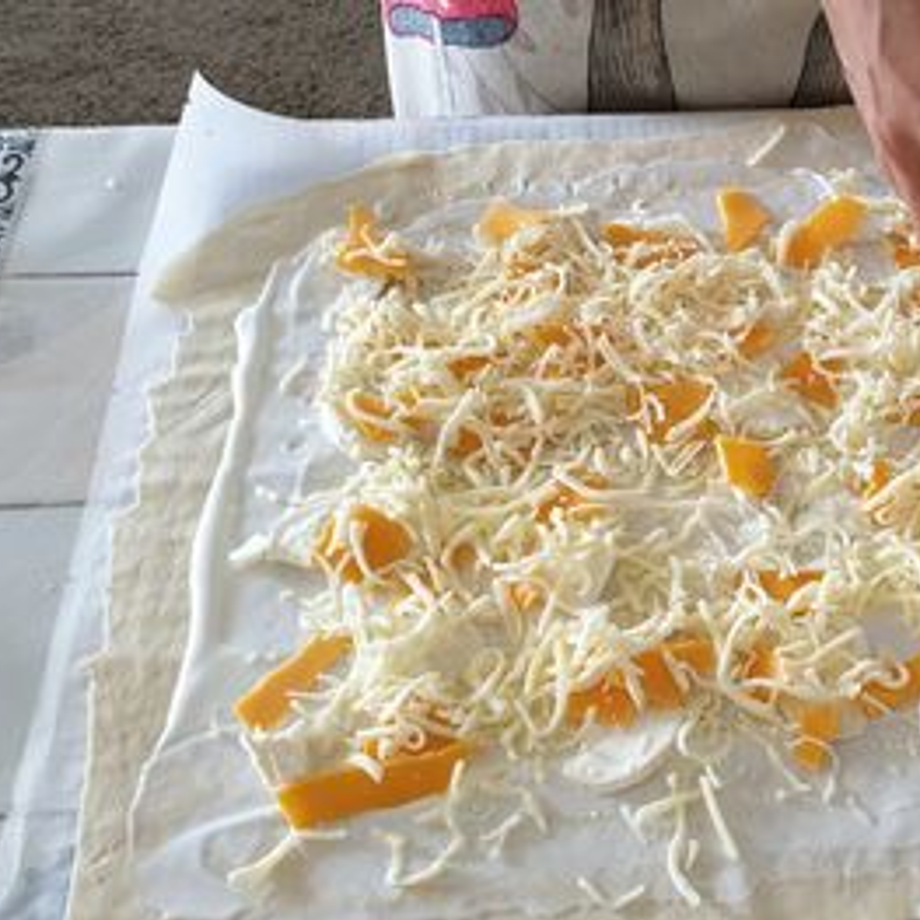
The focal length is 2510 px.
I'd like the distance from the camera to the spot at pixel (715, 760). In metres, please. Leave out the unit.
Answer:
0.779
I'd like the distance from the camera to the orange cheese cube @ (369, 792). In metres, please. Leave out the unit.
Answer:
0.763
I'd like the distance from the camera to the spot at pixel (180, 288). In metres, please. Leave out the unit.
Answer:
0.902
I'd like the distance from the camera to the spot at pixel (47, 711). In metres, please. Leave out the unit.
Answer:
0.791
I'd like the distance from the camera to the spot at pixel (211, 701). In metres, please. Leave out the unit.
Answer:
0.788
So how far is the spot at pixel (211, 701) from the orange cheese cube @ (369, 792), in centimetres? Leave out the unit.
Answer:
6.5
